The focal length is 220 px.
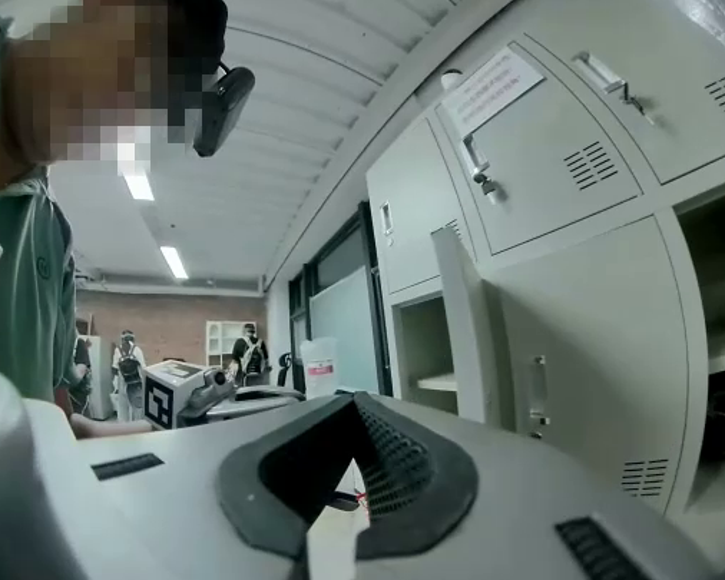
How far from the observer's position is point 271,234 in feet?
9.328

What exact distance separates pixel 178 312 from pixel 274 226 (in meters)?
2.880

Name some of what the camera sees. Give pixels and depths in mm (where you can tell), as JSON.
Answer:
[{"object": "closed door", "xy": [583, 350]}, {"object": "swung-out door", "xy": [464, 328], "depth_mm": 158}]

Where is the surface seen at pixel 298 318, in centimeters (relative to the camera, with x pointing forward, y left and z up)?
(362.9, 110.1, -49.8)

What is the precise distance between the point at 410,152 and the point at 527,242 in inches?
15.50

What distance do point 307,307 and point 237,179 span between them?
1940 mm

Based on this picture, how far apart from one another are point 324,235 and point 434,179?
2261 mm

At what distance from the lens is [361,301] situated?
2.063 meters

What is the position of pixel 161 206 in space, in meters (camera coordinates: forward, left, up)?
(1.788, 2.251, 0.933)

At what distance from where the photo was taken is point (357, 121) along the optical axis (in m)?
1.411

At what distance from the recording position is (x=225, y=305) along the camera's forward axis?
3964mm

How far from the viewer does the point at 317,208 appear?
2128mm

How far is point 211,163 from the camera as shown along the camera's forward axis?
150.8 cm

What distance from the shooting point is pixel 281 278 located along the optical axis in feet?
12.797

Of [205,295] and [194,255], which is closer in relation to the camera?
[194,255]

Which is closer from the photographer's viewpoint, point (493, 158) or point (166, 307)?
point (493, 158)

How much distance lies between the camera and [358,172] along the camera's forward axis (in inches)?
64.98

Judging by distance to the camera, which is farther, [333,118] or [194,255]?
[194,255]
